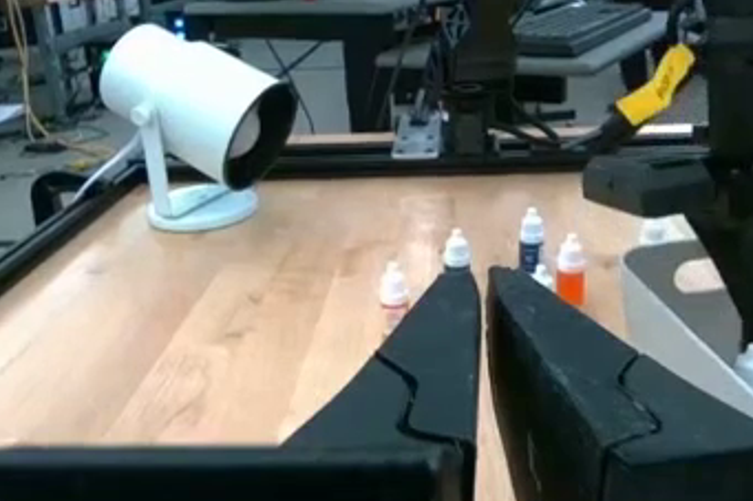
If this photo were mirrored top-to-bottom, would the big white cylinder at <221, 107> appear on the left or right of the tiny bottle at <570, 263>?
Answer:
left
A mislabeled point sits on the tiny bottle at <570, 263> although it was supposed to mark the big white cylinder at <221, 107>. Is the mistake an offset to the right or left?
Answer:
right
